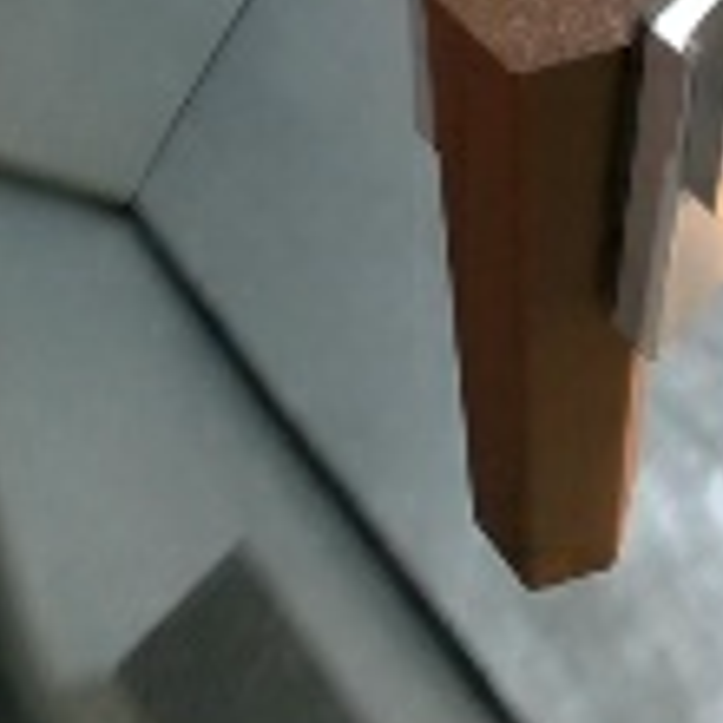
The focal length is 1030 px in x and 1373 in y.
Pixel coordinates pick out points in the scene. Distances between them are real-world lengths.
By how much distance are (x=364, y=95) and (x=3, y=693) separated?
374 millimetres

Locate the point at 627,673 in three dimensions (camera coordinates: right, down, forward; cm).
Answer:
(9.7, 8.5, 36.3)

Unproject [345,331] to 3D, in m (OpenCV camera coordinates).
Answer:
(-0.006, -0.009, 0.442)

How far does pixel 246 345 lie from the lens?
0.44 meters

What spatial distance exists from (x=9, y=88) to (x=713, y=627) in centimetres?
31.7

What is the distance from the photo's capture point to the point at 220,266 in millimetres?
464

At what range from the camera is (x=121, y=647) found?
0.923 ft

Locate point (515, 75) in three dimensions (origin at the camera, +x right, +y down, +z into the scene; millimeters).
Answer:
(17, -24, 112)

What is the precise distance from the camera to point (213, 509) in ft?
1.18

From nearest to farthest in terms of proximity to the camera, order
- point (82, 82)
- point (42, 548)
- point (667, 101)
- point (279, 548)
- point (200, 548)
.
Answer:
1. point (667, 101)
2. point (42, 548)
3. point (200, 548)
4. point (279, 548)
5. point (82, 82)

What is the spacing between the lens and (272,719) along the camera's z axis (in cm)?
25.1

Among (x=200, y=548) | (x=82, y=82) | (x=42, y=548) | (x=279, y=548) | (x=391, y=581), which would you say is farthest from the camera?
(x=82, y=82)

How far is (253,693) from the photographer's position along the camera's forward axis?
0.26 metres

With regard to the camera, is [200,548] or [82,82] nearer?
[200,548]

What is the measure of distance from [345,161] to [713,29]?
1.277 feet

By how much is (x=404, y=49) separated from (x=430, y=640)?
24.1cm

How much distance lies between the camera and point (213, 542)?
0.34 meters

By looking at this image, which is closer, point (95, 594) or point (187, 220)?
point (95, 594)

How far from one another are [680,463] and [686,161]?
311 millimetres

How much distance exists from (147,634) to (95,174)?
0.24 metres

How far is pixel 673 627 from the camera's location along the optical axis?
1.215 ft

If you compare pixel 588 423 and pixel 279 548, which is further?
pixel 279 548

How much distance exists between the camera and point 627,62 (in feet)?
0.37
